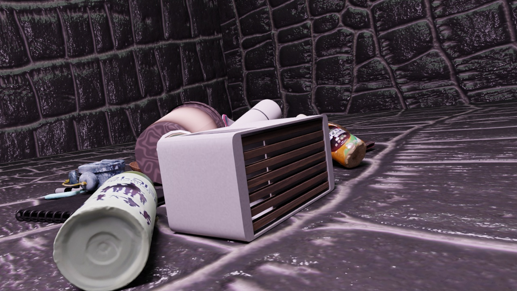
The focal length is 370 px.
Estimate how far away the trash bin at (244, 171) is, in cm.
49.8
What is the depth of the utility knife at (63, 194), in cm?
77.3
